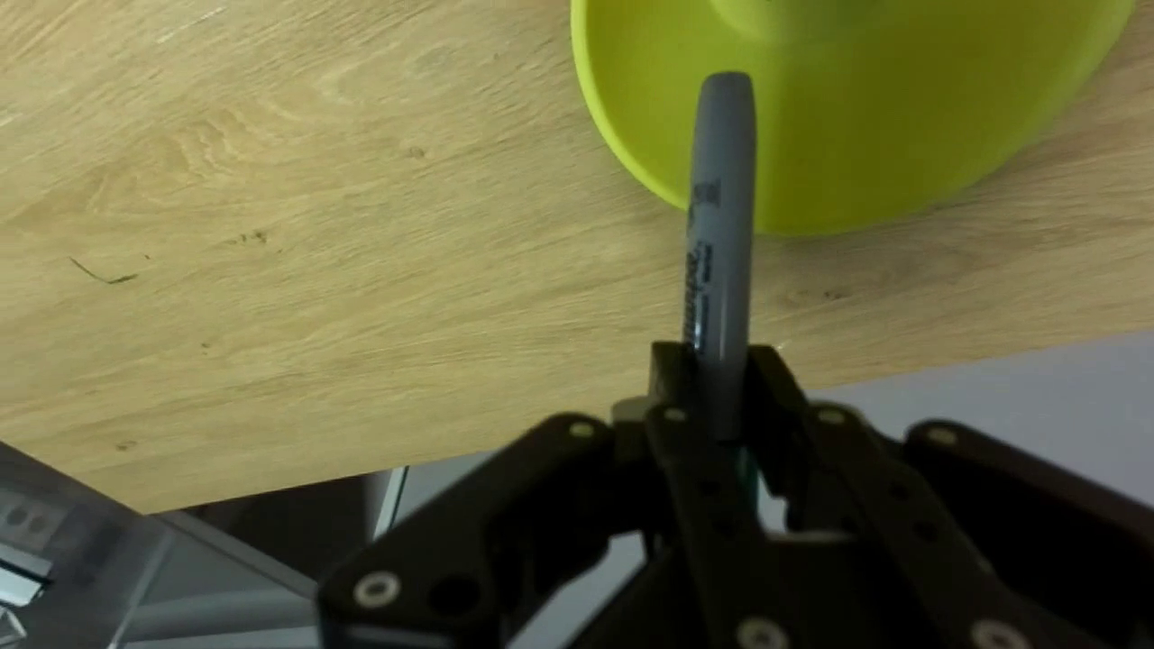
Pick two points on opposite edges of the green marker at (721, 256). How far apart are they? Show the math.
Real size ≈ 1.5 cm
Opposite edges: (687, 255), (750, 258)
Size in pixels = √((750 − 687)² + (258 − 255)²) = 63 px
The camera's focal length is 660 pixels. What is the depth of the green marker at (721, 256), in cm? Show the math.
Distance = focal length × real size ÷ size in pixels = 660 × 1.5 ÷ 63 = 15.7 cm
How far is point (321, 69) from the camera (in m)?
0.32
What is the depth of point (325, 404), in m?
0.52
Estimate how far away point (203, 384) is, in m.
0.52
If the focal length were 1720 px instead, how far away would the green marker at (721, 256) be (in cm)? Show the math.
Distance = focal length × real size ÷ size in pixels = 1720 × 1.5 ÷ 63 = 41.0 cm
